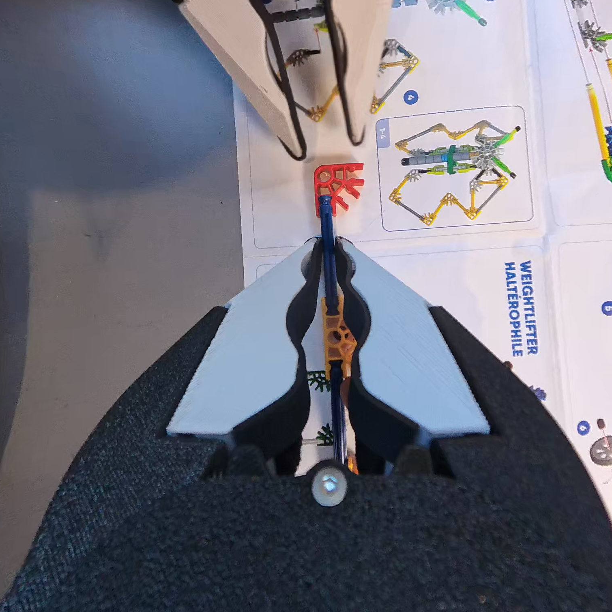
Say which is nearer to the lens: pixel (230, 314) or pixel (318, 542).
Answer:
pixel (318, 542)
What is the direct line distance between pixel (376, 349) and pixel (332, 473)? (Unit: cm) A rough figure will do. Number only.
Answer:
3
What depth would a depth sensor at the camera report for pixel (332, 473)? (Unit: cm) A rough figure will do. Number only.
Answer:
6
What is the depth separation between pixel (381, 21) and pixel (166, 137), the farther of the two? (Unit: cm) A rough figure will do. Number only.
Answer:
6
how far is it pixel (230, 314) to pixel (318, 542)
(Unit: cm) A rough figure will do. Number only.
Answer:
6
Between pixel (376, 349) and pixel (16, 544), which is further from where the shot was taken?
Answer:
pixel (16, 544)
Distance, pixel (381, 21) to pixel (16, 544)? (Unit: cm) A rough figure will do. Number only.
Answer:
28
